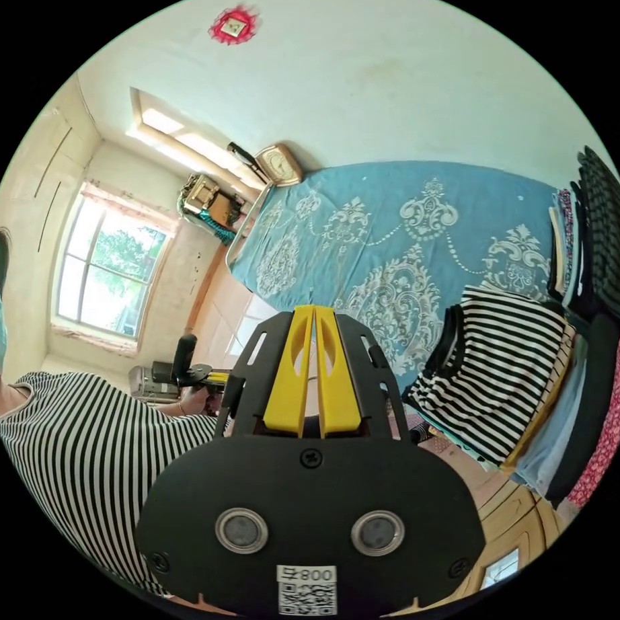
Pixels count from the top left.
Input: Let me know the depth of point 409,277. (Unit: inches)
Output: 27.9 inches.
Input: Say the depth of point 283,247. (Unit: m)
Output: It's roughly 1.344 metres from the lens.
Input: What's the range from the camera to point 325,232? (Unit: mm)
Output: It's roughly 1100 millimetres from the lens.
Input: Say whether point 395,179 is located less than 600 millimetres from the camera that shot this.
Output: No.
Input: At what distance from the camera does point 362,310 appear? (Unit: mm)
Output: Around 806 millimetres.
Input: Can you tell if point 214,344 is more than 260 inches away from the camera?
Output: No.
